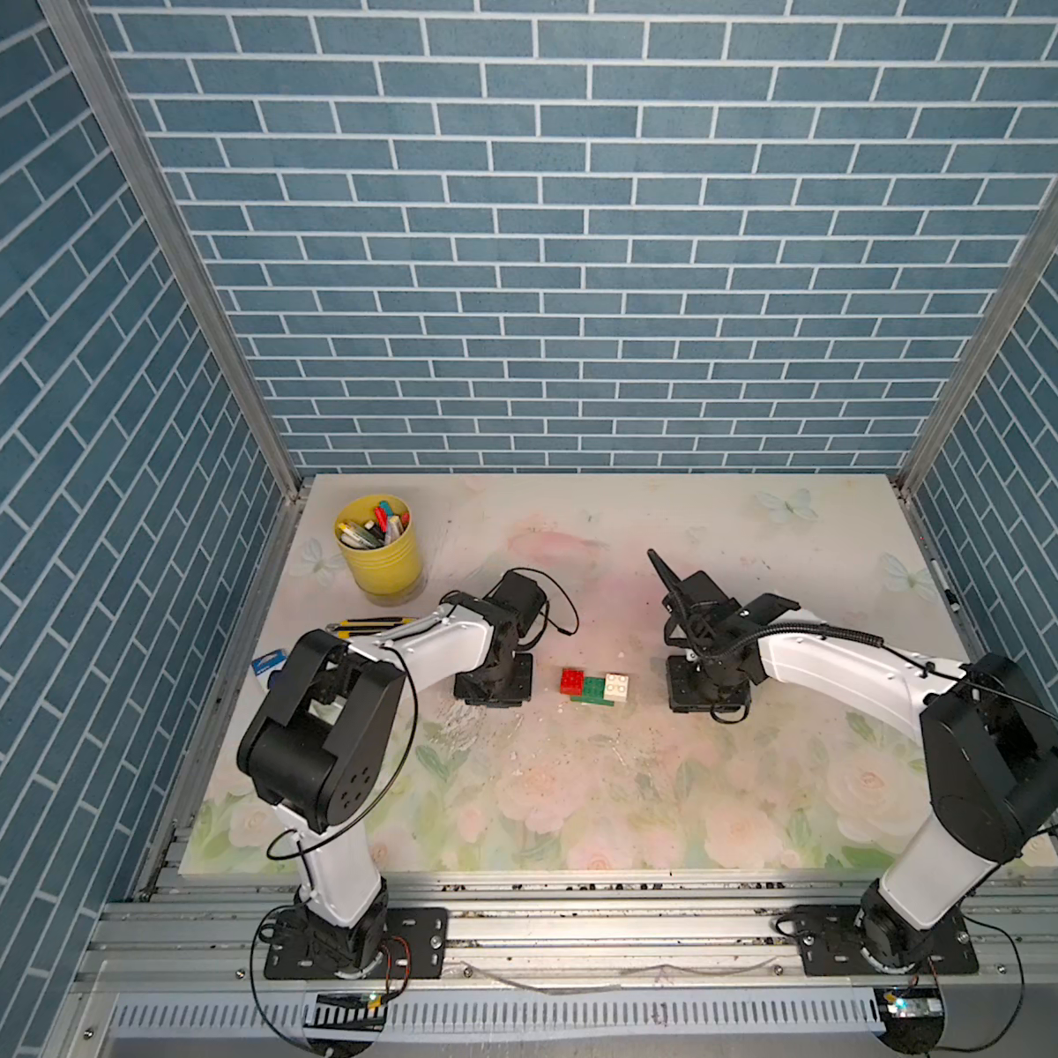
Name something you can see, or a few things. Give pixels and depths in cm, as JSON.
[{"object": "aluminium mounting rail", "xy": [538, 963], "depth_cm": 74.5}]
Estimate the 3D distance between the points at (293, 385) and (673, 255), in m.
0.660
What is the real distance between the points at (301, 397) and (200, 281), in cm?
23.4
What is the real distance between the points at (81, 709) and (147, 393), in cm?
40.6
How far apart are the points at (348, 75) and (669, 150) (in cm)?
39.4
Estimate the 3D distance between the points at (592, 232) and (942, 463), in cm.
75.9
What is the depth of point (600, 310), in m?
0.993
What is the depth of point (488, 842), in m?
0.828
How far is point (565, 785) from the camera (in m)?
0.875
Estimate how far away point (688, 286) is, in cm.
96.8
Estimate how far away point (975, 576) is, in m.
1.085
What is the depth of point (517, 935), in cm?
76.6
